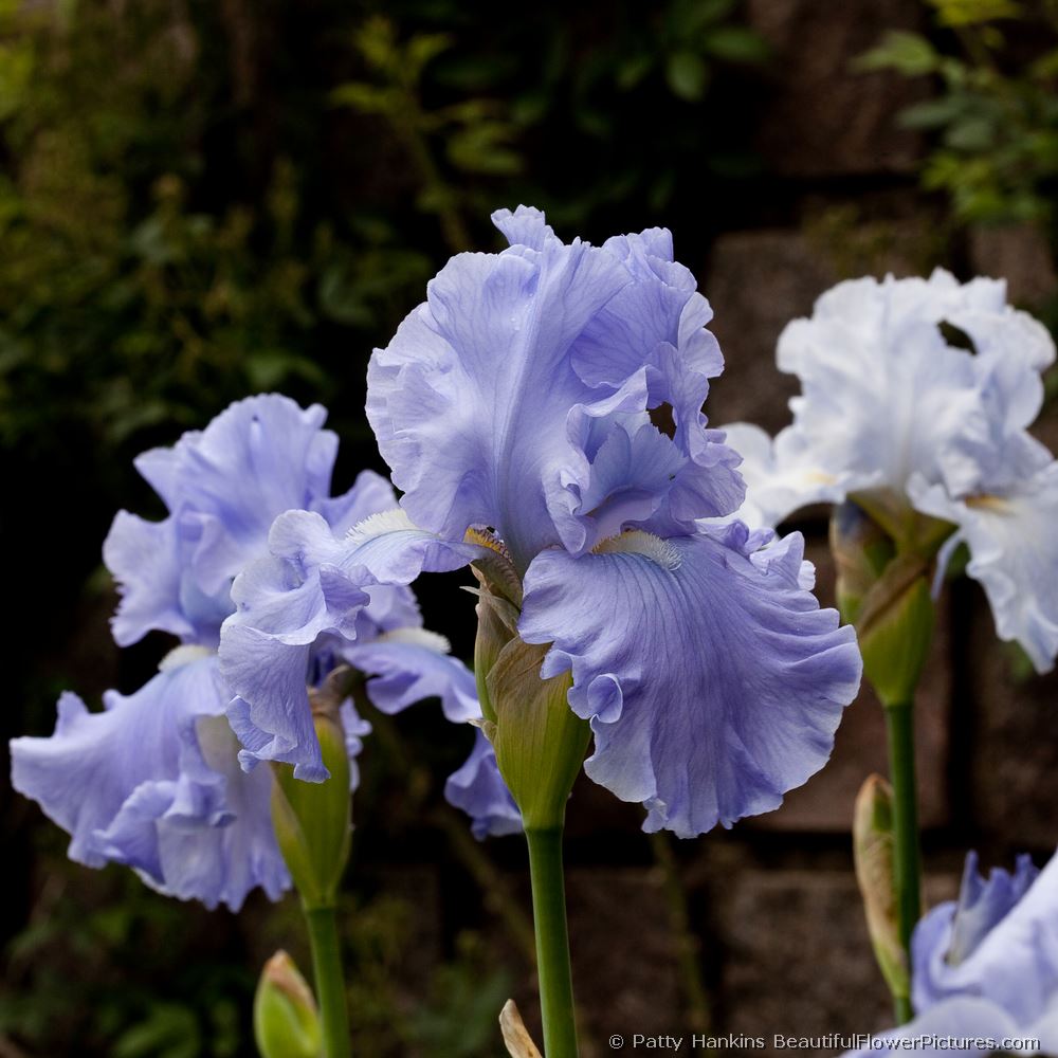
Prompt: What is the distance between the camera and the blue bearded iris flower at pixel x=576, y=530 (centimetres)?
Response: 46.0 centimetres

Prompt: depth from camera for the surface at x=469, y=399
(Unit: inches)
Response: 18.5 inches

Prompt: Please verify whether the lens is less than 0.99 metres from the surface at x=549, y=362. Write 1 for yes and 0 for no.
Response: 1

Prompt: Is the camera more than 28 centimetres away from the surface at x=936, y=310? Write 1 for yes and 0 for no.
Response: 1

